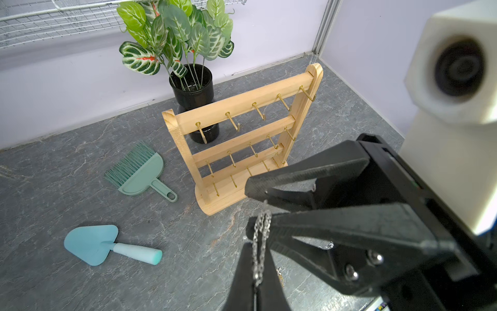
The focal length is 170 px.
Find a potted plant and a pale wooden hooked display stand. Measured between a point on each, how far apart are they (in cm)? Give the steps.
Potted plant: at (173, 29), depth ≈ 32.9 cm
Pale wooden hooked display stand: at (244, 103), depth ≈ 23.4 cm
Gap in the image plane ≈ 20.7 cm
Depth gap = 32.9 - 23.4 = 9.5 cm
Straight-line distance = √(gap in the image plane² + depth gap²) = √(20.7² + 9.5²) = 22.8 cm
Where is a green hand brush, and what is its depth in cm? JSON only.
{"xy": [133, 175], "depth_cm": 45.0}
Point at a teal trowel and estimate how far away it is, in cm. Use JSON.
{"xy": [88, 241], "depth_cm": 36.9}
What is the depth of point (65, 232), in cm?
38.5
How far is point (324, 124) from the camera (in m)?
0.580
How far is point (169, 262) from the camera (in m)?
0.369
